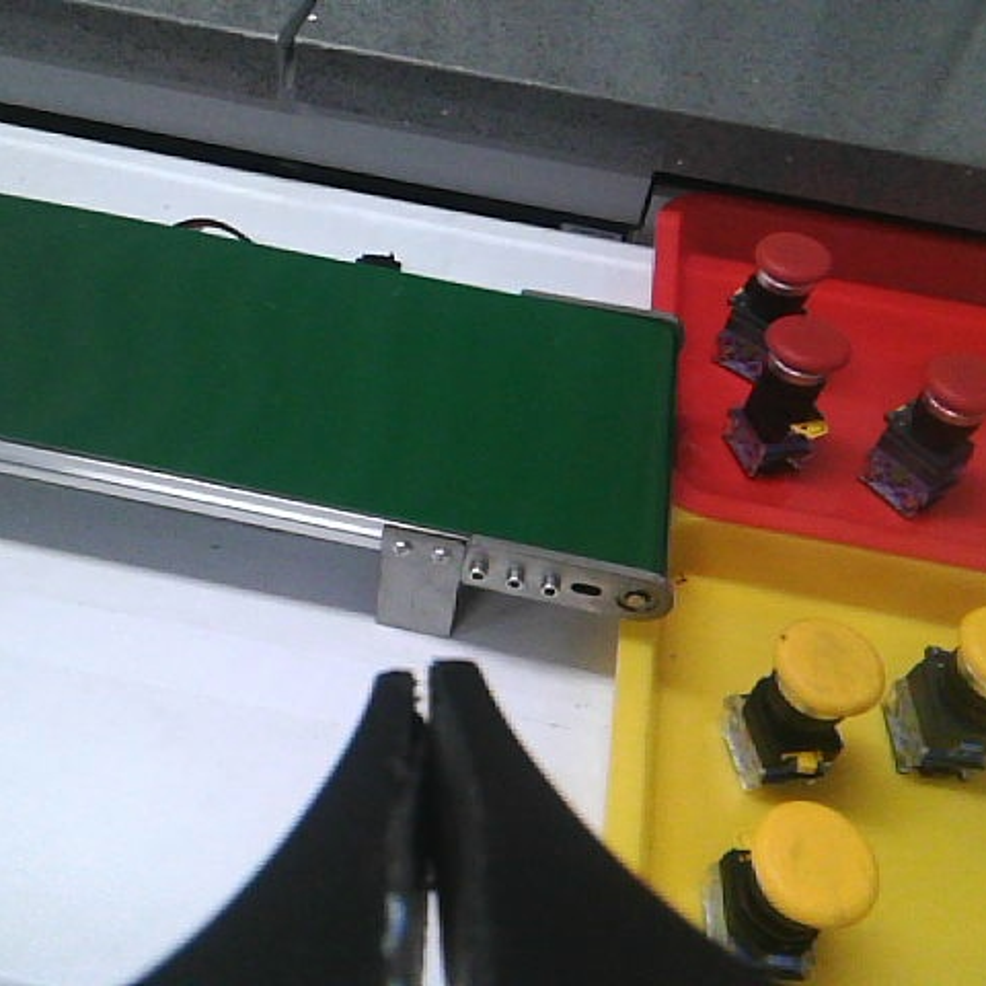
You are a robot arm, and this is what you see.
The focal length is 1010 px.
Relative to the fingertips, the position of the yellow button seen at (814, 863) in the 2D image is lower.
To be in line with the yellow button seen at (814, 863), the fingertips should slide 0.12 m to the right.
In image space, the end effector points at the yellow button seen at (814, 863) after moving down.
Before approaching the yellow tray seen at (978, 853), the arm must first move 0.21 m to the right and 0.20 m down.
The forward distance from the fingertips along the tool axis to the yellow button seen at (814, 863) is 0.15 m.
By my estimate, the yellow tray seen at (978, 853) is 0.39 m from the camera.
